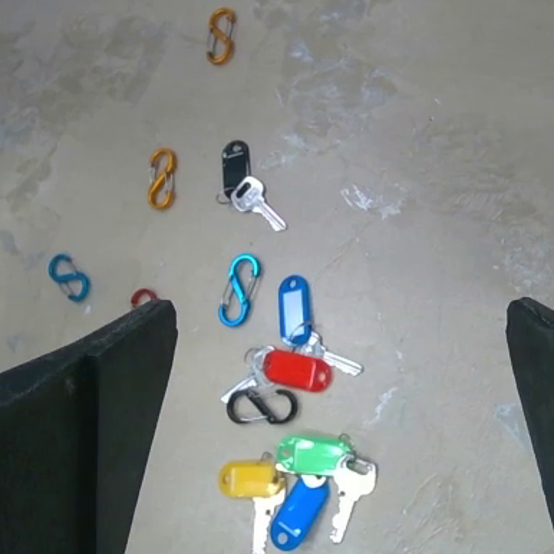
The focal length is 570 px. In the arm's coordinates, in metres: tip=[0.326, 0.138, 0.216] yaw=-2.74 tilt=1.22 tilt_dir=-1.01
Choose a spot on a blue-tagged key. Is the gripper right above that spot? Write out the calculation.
Blue-tagged key: at (303, 504)
Spot straight below the gripper: (477, 371)
Offset right in the picture: about -0.109 m
Offset up in the picture: about -0.077 m
Picture right, in the arm's axes = (cos(yaw), sin(yaw)) = (cos(-2.74), sin(-2.74)) = (-0.920, -0.391)
Picture up, in the arm's axes = (-sin(yaw), cos(yaw)) = (0.391, -0.920)
Move = offset right * picture right + offset up * picture up = -0.109 * (-0.920, -0.391) + (-0.077) * (0.391, -0.920) = (0.070, 0.113) m
Target = tip + move = (0.326, 0.138) + (0.070, 0.113) = (0.396, 0.251) m
Distance to move = sqrt(0.070^2 + 0.113^2) = 0.133 m
Lined up (within 0.02 m)? 0.133 >= 0.02, so no
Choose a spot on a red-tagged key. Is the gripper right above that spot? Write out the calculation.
Red-tagged key: at (294, 371)
Spot straight below the gripper: (477, 371)
Offset right in the picture: about -0.116 m
Offset up in the picture: about 0.004 m
Picture right, in the arm's axes = (cos(yaw), sin(yaw)) = (cos(-2.74), sin(-2.74)) = (-0.920, -0.391)
Picture up, in the arm's axes = (-sin(yaw), cos(yaw)) = (0.391, -0.920)
Move = offset right * picture right + offset up * picture up = -0.116 * (-0.920, -0.391) + 0.004 * (0.391, -0.920) = (0.108, 0.042) m
Target = tip + move = (0.326, 0.138) + (0.108, 0.042) = (0.434, 0.180) m
Distance to move = sqrt(0.108^2 + 0.042^2) = 0.116 m
Lined up (within 0.02 m)? 0.116 >= 0.02, so no
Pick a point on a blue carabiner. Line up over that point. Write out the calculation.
Blue carabiner: at (234, 289)
Spot straight below the gripper: (477, 371)
Offset right in the picture: about -0.165 m
Offset up in the picture: about 0.062 m
Picture right, in the arm's axes = (cos(yaw), sin(yaw)) = (cos(-2.74), sin(-2.74)) = (-0.920, -0.391)
Picture up, in the arm's axes = (-sin(yaw), cos(yaw)) = (0.391, -0.920)
Move = offset right * picture right + offset up * picture up = -0.165 * (-0.920, -0.391) + 0.062 * (0.391, -0.920) = (0.176, 0.007) m
Target = tip + move = (0.326, 0.138) + (0.176, 0.007) = (0.502, 0.145) m
Distance to move = sqrt(0.176^2 + 0.007^2) = 0.176 m
Lined up to begin with (within 0.02 m)? 0.176 >= 0.02, so no
